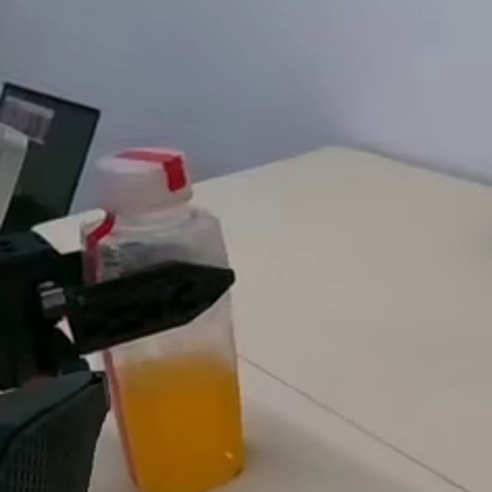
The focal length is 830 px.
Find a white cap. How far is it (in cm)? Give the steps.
Pixel: (134, 178)
Endpoints: (96, 187), (187, 172)
Apparent size = √((187 - 96)² + (187 - 172)²) = 92 px
Actual size ≈ 3.8 cm
Distance = focal length · actual size / apparent size = 830 · 3.8 / 92 = 34.3 cm
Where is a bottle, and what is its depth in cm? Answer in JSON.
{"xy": [171, 380], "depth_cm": 36.3}
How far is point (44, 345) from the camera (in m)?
0.33
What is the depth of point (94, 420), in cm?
9.8
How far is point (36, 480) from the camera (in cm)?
7.7
